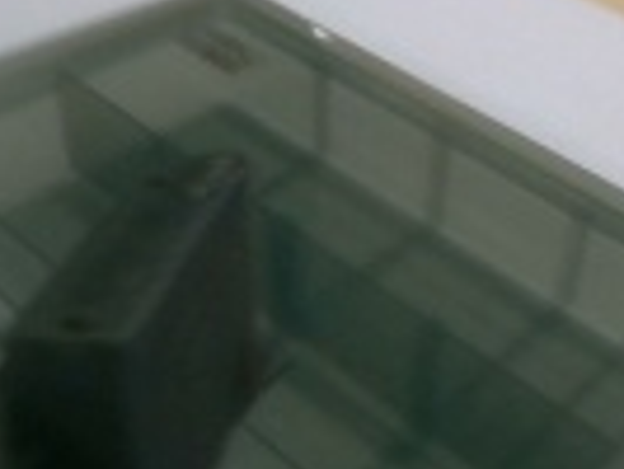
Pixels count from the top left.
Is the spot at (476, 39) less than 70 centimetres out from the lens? yep
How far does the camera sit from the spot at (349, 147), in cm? 32.4 centimetres
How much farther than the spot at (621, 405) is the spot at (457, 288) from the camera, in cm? 8.2 centimetres
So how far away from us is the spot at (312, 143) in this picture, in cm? 33.7 centimetres
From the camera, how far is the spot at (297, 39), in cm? 32.2 centimetres
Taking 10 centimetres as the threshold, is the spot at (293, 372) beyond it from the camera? yep
